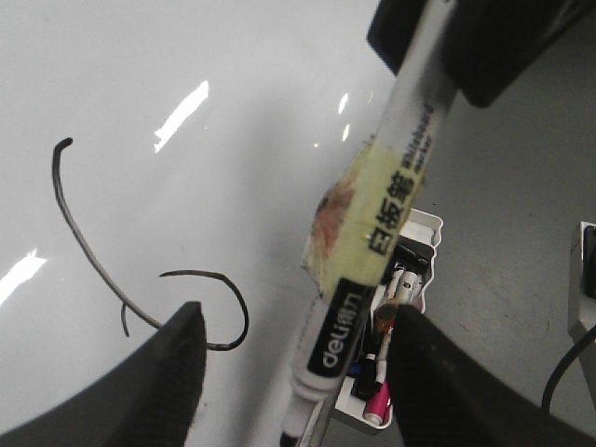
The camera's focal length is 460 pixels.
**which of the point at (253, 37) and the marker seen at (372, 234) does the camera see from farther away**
point at (253, 37)

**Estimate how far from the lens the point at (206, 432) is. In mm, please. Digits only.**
182

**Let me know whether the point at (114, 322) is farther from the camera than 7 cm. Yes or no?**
yes

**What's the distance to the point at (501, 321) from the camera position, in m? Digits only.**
1.231

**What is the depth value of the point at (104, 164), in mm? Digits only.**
176

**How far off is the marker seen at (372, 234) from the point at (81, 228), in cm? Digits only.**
11.1

